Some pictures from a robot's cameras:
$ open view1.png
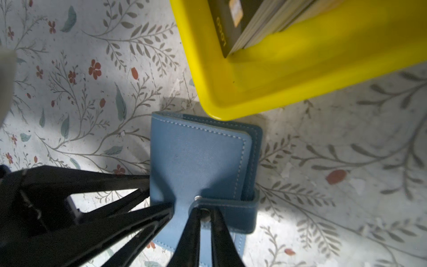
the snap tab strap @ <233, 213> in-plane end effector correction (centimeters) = right 1.5, up 0.5
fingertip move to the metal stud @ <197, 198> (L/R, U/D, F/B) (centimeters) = left 0.7, up 0.6, forward 0.8
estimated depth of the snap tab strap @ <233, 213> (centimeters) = 9.1
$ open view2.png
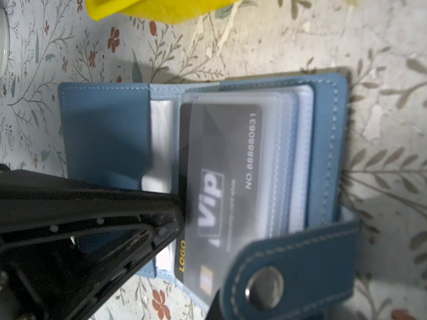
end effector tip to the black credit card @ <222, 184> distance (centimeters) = 4.2
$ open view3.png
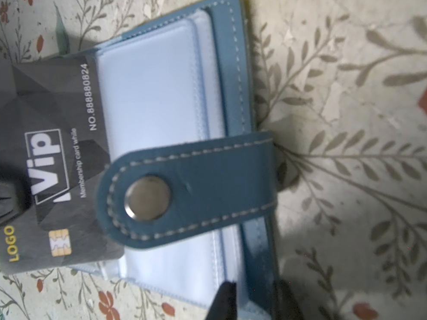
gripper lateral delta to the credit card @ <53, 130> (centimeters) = left 8.9
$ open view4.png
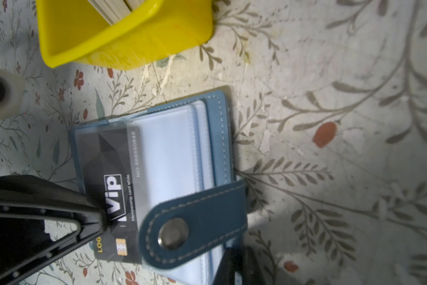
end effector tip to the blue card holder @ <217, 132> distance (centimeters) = 6.3
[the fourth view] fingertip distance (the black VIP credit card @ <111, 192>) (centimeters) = 9.2
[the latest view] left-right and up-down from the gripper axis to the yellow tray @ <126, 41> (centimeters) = left 5.2, up 9.5
